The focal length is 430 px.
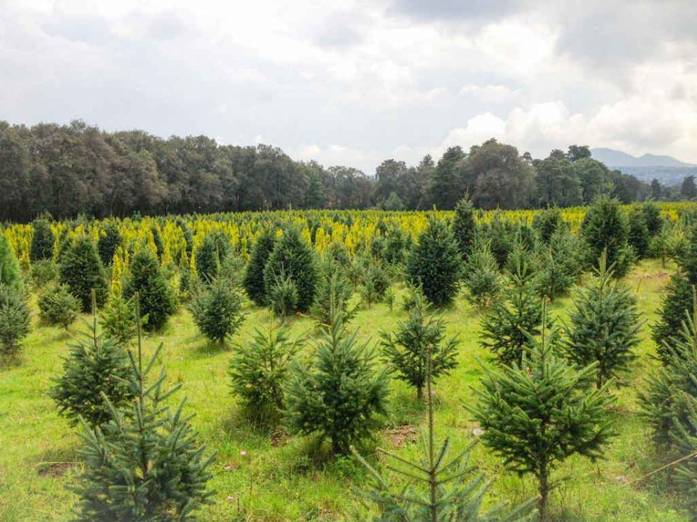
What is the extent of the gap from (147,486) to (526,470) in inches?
136

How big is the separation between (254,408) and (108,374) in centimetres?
211

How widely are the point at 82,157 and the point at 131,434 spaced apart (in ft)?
145

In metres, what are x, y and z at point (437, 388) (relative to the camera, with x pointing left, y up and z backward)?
(-1.57, -2.24, -7.60)

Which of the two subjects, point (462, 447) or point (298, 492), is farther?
point (462, 447)

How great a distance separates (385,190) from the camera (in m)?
77.1

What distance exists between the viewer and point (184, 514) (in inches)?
135

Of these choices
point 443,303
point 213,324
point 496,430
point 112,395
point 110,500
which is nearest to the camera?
point 110,500

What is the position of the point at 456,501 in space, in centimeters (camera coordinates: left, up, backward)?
(-78, -174, -312)

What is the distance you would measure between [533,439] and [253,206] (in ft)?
208

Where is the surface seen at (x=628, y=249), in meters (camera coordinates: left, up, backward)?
(-9.64, 0.40, -14.88)

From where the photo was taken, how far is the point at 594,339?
245 inches

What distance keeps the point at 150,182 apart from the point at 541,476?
4870 cm

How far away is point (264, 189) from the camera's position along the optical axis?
210 ft

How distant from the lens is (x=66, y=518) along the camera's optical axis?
13.9ft

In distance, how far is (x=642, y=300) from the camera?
1275cm

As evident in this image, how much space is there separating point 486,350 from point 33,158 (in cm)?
4229

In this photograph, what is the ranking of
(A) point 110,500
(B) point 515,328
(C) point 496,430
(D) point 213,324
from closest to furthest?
1. (A) point 110,500
2. (C) point 496,430
3. (B) point 515,328
4. (D) point 213,324

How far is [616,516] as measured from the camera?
4272 millimetres

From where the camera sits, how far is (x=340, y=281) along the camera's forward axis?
36.3 feet

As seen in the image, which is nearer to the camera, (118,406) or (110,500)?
(110,500)

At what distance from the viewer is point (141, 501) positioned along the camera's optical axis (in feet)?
10.7
